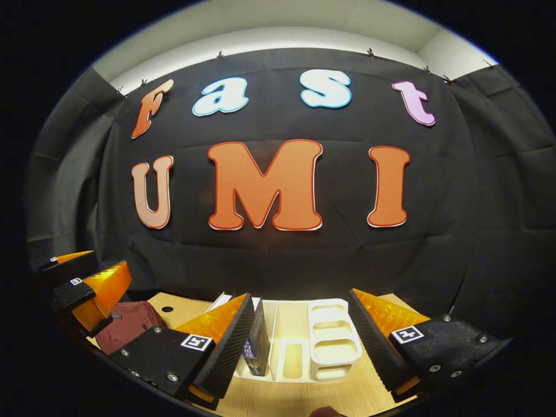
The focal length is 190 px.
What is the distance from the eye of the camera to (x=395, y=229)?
20.93 inches

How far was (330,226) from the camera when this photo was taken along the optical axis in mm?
548

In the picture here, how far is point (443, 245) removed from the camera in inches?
20.24

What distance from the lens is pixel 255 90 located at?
56.3cm

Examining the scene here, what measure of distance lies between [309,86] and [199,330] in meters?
0.766

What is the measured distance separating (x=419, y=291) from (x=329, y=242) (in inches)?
21.41

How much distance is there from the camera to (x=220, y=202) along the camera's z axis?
1.877 ft

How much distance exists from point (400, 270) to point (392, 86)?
867 millimetres

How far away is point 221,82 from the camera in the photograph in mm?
592

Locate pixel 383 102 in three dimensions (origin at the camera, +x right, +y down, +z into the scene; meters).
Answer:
(0.376, -0.451, 0.504)

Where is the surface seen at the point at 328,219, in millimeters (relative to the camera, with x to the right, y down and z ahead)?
(149, 38, 544)

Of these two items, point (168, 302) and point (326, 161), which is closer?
point (326, 161)

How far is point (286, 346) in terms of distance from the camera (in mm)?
403

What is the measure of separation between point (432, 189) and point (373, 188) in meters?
0.260

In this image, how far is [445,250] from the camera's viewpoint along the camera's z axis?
0.514 m

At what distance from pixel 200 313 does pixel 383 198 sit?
83.1 centimetres

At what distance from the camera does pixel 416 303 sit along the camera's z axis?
57.6 cm

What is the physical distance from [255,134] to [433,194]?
0.663 meters

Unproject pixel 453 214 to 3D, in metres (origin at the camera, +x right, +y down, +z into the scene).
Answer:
(0.685, 0.021, 0.492)
